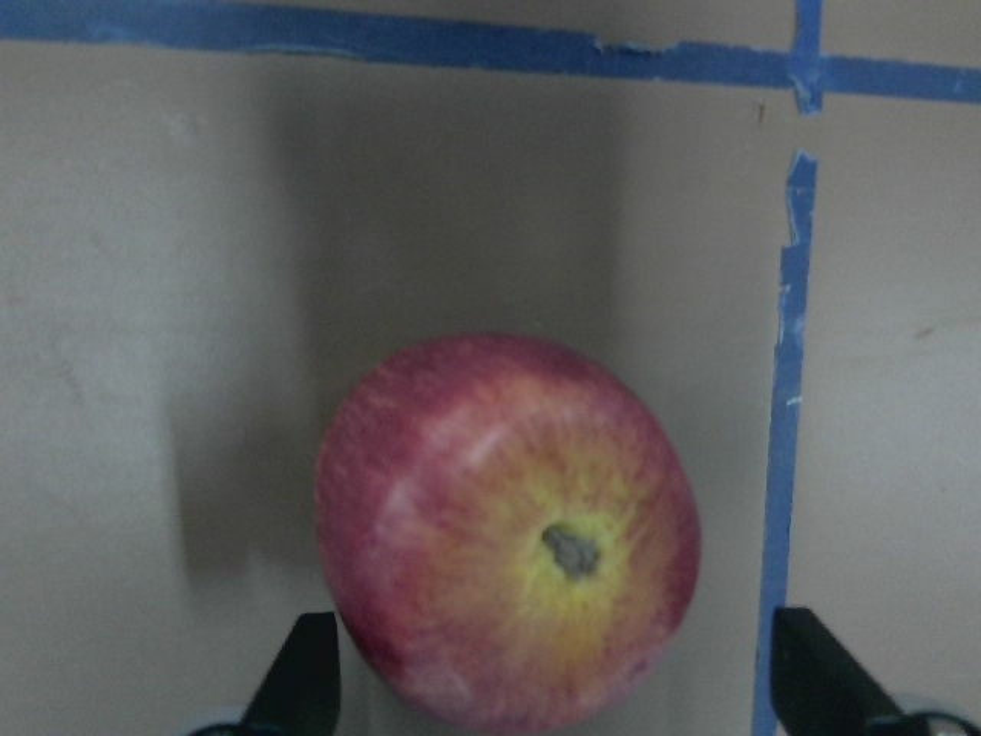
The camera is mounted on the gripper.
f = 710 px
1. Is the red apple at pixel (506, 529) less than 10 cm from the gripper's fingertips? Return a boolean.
True
